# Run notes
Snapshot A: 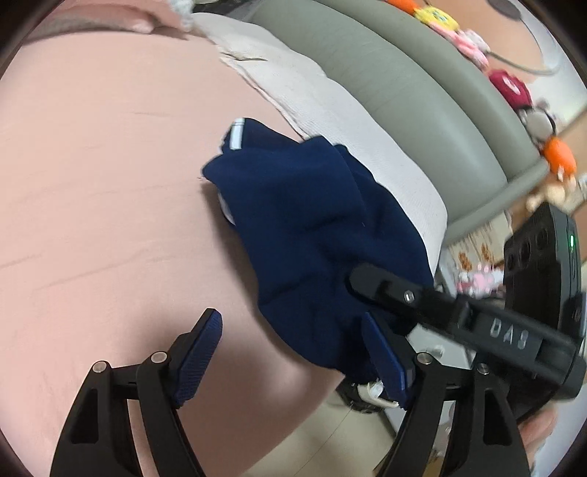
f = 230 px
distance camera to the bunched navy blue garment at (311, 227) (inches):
6.7
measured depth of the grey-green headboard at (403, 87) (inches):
22.5
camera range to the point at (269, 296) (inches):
6.3
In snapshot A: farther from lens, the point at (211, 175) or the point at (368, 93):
point at (368, 93)
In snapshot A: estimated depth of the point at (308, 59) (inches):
26.7
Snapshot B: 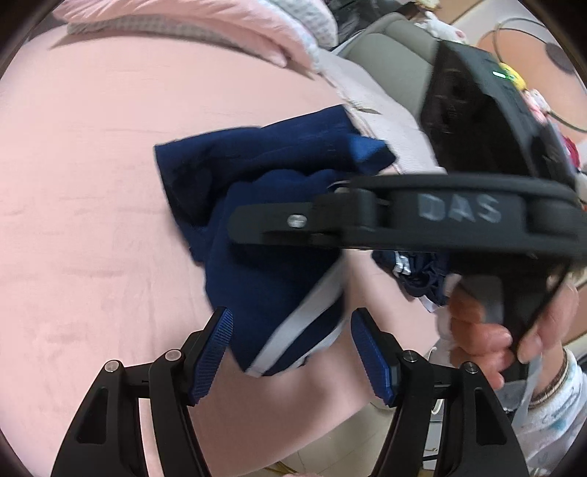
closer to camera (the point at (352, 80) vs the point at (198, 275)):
point at (198, 275)
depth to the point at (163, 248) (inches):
6.6
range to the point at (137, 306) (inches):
5.4
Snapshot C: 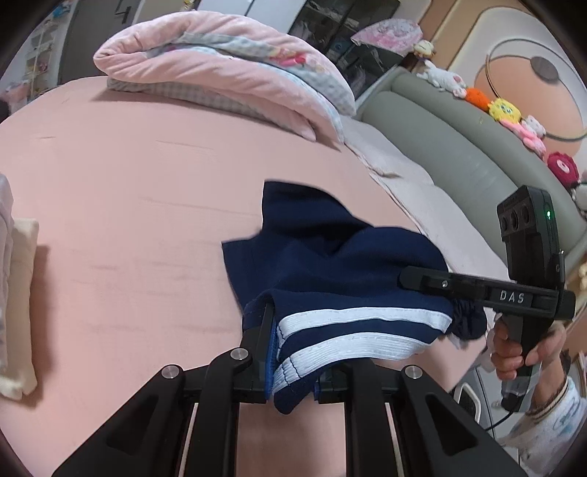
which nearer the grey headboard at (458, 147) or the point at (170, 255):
point at (170, 255)
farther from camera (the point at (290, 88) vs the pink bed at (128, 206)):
point at (290, 88)
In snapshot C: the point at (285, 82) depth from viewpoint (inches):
21.9
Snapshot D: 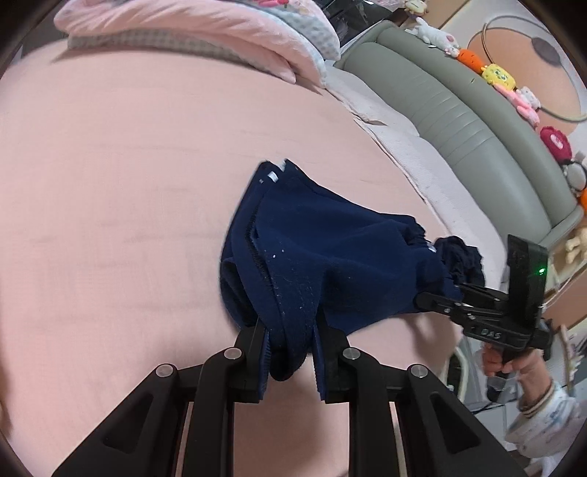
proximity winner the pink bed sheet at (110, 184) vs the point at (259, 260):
point at (259, 260)
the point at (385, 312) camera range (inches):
7.6
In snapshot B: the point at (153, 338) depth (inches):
5.3
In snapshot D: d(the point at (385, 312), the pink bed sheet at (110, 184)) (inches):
11.3
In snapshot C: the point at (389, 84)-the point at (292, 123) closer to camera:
point at (292, 123)
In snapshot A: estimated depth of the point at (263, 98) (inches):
16.9
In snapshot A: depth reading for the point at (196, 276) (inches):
6.5
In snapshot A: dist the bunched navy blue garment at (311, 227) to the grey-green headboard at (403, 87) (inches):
31.4
